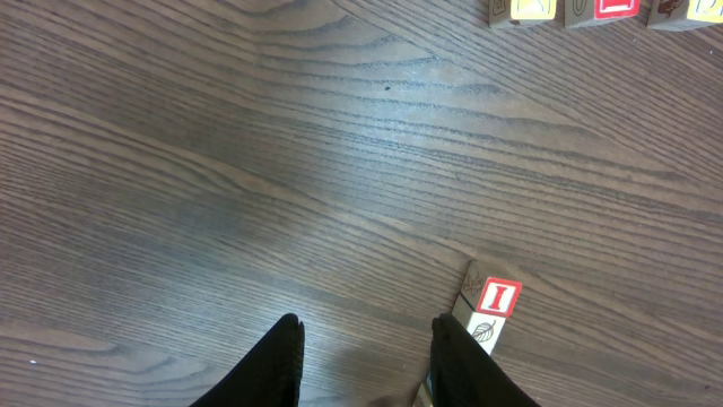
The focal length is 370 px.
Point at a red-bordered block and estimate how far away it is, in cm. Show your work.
Location: (501, 293)
Edges: (492, 315), (506, 280)
Span in pixels = √((506 − 492)² + (315 − 280)²) = 38 px
True span ≈ 2.9 cm
Depth = focal length × true span ÷ span in pixels = 370 × 2.9 ÷ 38 = 28.2 cm
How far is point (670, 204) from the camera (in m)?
0.311
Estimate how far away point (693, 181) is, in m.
0.308
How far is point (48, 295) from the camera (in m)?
0.261
